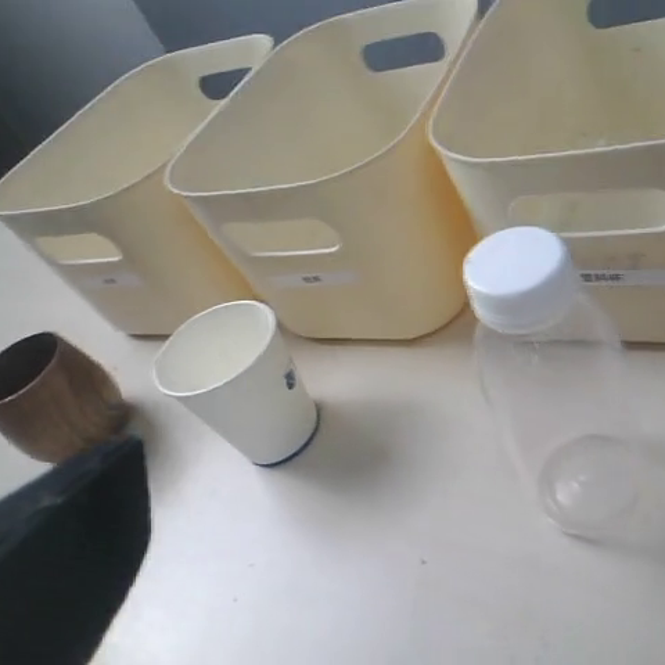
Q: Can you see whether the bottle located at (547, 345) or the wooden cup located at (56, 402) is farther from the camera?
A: wooden cup
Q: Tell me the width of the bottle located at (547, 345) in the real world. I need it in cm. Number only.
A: 5.8
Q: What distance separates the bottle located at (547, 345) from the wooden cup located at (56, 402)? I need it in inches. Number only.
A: 13.7
